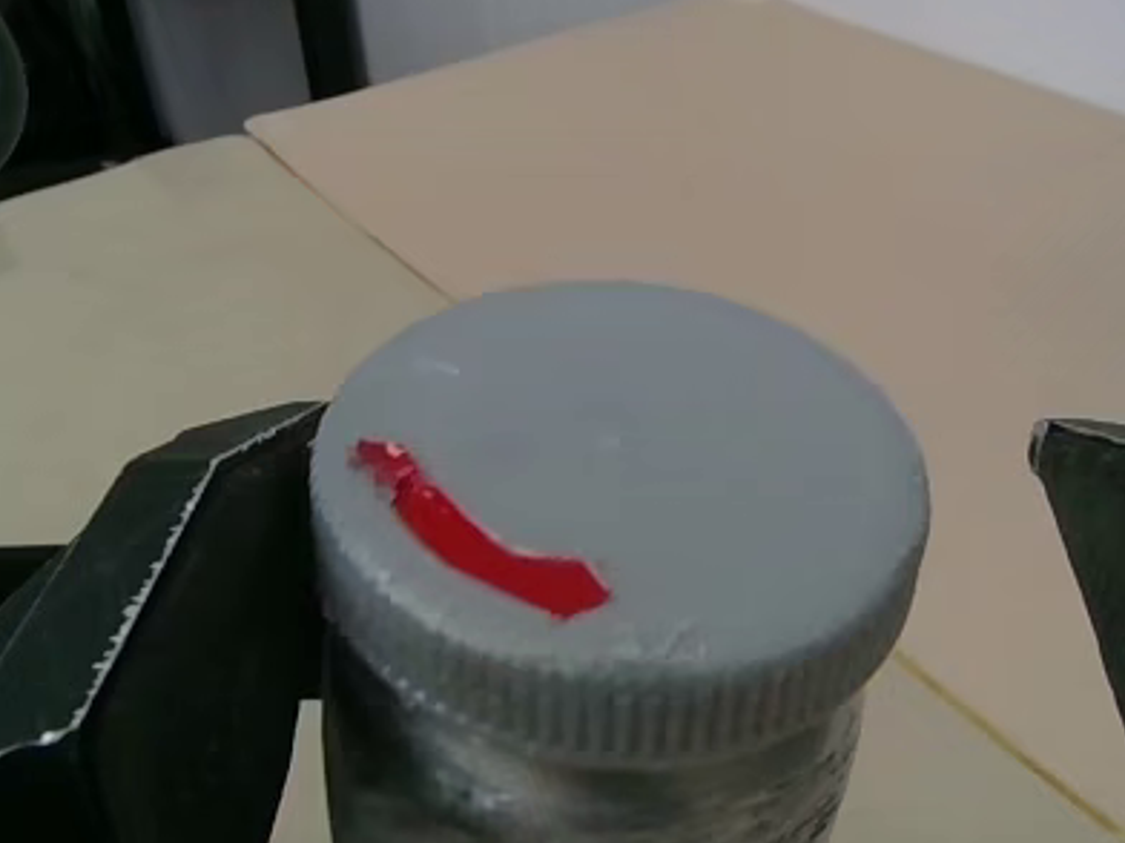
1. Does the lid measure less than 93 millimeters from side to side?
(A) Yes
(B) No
(A) Yes
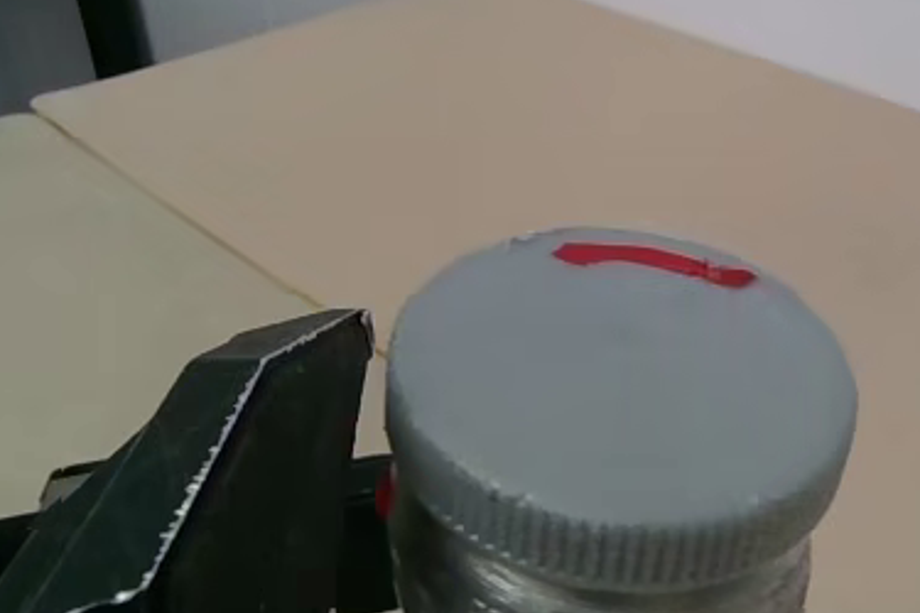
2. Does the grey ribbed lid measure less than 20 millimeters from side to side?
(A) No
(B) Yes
(A) No
